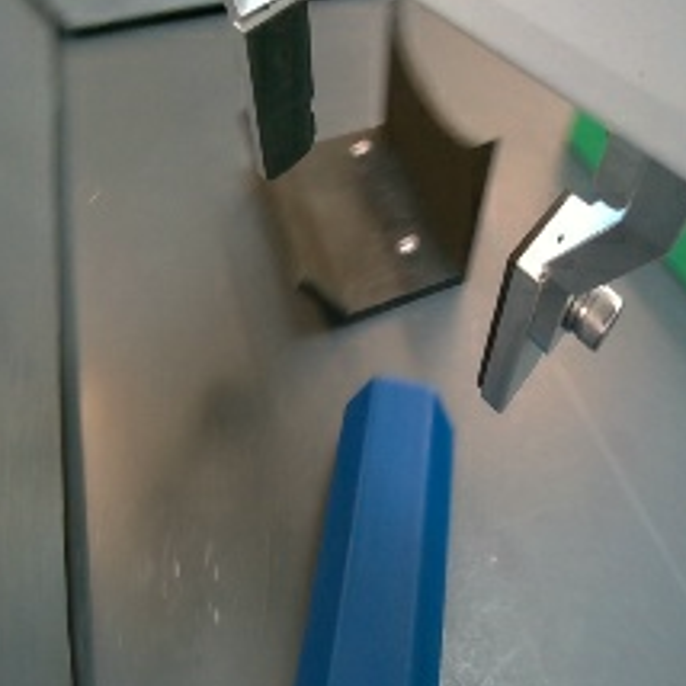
**Where along the depth axis is the fixture @ (376, 209), counting from the camera? Use meters.**
0.317 m.

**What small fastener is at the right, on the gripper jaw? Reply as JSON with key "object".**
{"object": "screw"}

**Find the distance between the fixture @ (376, 209) and the spot at (594, 395). Use meters.**
0.152 m.

**Give me the depth of the spot at (629, 482). Use meters.**
0.238 m.

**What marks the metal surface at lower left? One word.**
Scratches

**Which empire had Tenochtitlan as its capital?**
The Aztec Empire

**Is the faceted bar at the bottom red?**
No, the faceted bar is blue.

**how far between the spot at (286, 78) and the spot at (565, 49)
Use meters.**
0.114 m.

